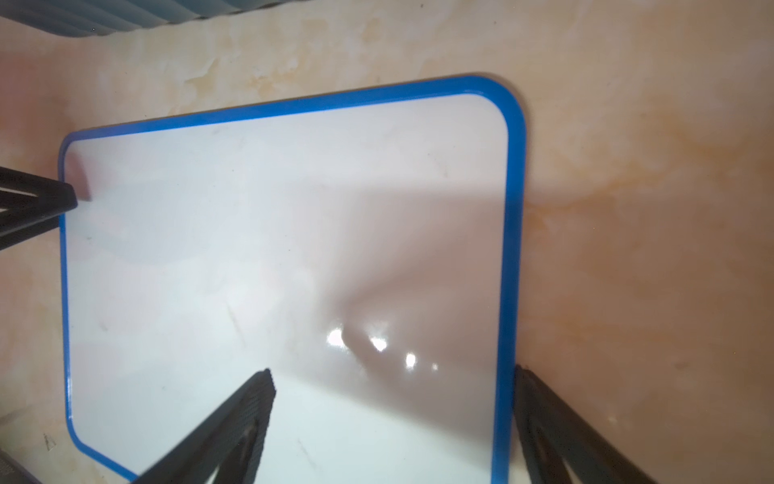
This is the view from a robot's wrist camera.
Camera frame question: should the TCP go up or down to point at the whiteboard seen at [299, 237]? Answer in a sentence. Answer: In my own camera frame, to point at the whiteboard I have to go up.
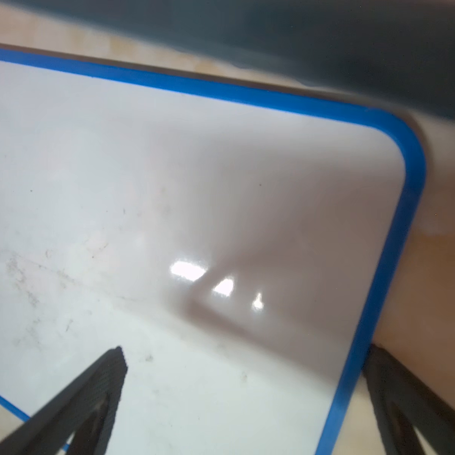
Camera frame question: should the TCP go up or down to point at the whiteboard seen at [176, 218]? Answer in a sentence. Answer: In my own camera frame, to point at the whiteboard I have to go up.
